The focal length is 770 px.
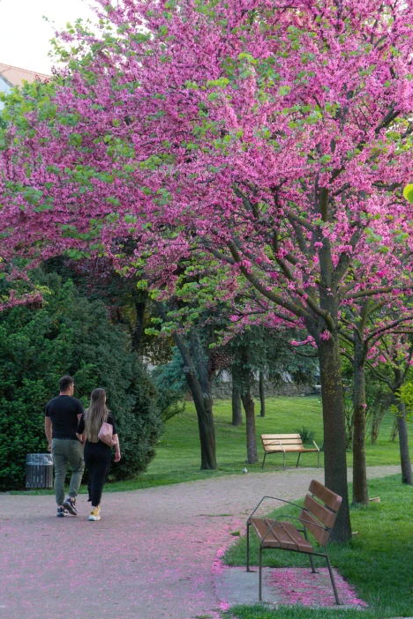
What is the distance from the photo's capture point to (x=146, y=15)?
10.4 metres

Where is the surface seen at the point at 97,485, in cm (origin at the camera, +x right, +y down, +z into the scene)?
(-153, 247, 1080)

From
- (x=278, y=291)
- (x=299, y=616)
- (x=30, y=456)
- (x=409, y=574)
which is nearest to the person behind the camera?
(x=299, y=616)

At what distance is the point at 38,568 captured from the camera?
307 inches

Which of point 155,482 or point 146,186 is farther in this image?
point 155,482

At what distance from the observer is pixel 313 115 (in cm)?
813

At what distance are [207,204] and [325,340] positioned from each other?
2521 millimetres

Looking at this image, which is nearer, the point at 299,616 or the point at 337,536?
the point at 299,616

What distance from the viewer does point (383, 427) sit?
134ft

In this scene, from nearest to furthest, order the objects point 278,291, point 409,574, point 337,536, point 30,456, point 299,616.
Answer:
1. point 299,616
2. point 409,574
3. point 337,536
4. point 278,291
5. point 30,456

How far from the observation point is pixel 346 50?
9204 mm

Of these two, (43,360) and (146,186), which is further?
(43,360)

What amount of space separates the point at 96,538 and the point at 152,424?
7959 mm

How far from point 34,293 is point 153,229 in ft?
13.4

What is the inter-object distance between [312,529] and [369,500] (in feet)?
20.2

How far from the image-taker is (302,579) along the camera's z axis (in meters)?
7.70

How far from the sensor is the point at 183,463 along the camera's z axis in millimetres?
24273

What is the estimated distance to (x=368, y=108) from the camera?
9.95 m

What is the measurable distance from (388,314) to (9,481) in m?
7.94

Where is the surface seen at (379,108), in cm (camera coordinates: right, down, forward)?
(221, -257, 987)

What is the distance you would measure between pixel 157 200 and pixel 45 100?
4297 mm

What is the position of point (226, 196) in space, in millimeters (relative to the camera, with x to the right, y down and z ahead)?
(218, -1245, 8491)

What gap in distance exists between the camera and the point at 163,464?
24019mm
